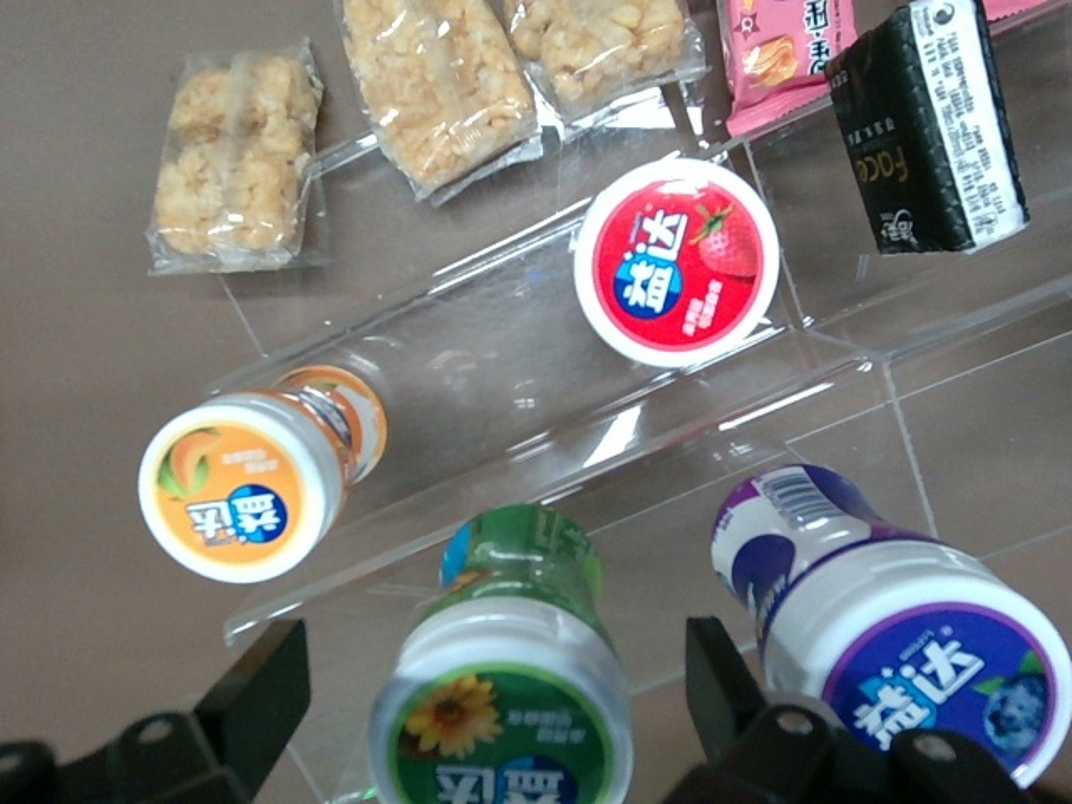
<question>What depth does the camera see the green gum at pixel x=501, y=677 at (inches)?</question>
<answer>Approximately 4.9 inches</answer>
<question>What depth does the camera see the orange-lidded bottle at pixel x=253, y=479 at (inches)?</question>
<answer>Approximately 7.2 inches</answer>
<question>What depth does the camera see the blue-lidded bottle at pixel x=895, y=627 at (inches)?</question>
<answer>Approximately 4.8 inches</answer>
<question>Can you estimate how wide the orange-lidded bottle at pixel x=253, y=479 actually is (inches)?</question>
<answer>Approximately 2.1 inches</answer>
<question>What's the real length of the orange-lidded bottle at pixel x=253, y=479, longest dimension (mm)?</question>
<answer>Approximately 91 millimeters</answer>
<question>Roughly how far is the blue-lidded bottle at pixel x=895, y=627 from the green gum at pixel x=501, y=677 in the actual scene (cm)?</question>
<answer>Approximately 7.6 centimeters</answer>
